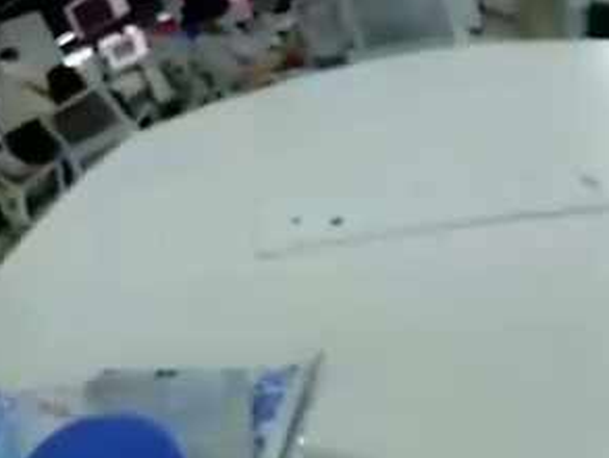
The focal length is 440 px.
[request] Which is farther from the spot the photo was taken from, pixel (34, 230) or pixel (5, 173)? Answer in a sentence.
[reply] When pixel (34, 230) and pixel (5, 173) are compared by camera distance, the farther is pixel (5, 173).
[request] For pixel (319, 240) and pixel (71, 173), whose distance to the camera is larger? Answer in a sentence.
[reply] Between pixel (319, 240) and pixel (71, 173), the more distant from the lens is pixel (71, 173).
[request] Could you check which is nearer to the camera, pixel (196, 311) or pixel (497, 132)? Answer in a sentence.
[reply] Comparing pixel (196, 311) with pixel (497, 132), the nearer to the camera is pixel (196, 311).
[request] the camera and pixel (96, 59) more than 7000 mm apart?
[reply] no
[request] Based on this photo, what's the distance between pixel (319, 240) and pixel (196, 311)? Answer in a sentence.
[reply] Measured in 3D, the distance from pixel (319, 240) to pixel (196, 311) is 98 mm.
